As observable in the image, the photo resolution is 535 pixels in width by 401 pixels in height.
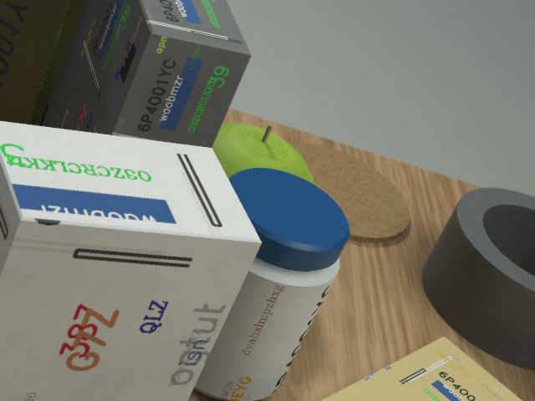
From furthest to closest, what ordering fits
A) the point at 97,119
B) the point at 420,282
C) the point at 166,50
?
the point at 420,282
the point at 97,119
the point at 166,50

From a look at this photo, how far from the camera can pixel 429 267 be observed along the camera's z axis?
84.3 cm

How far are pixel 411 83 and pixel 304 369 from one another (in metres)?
2.744

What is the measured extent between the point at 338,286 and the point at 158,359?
272mm

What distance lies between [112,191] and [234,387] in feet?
0.615

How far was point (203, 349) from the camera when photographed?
55.7 cm

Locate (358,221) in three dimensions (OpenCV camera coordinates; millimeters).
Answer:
(54, 13, 869)

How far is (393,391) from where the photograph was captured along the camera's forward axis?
0.729 meters

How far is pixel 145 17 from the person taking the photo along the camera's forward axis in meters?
0.583

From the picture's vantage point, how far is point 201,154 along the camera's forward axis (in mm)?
566

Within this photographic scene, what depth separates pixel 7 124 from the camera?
53.1 cm

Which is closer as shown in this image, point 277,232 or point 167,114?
point 167,114

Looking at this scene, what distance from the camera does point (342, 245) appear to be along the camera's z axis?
0.659 m

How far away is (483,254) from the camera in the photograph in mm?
800

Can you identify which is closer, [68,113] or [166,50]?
[166,50]

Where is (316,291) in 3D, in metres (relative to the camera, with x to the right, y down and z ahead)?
(0.022, 0.041, 0.661)

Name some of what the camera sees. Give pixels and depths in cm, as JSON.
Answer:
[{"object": "jar", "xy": [275, 283], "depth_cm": 64.9}]

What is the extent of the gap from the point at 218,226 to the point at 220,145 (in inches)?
8.56
